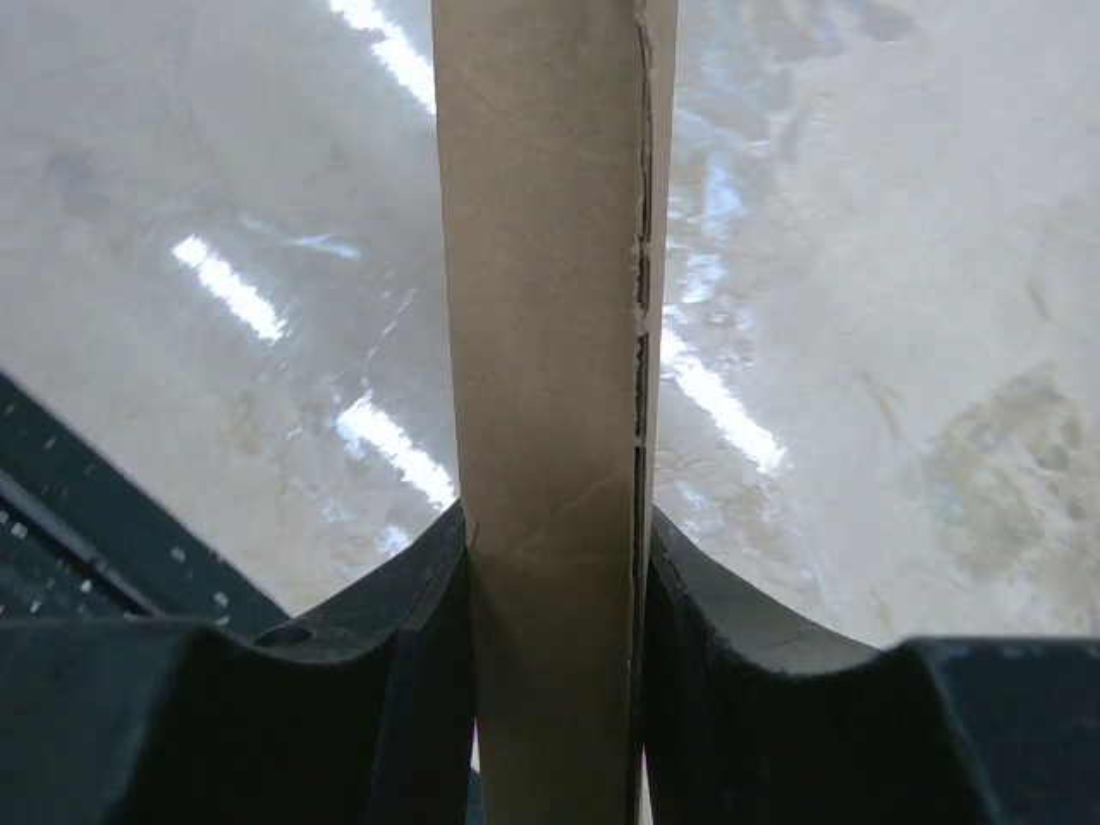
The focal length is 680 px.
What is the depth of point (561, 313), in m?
0.099
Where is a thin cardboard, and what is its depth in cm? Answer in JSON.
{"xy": [552, 86], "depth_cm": 8.8}
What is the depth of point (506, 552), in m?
0.112
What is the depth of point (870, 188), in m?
0.266
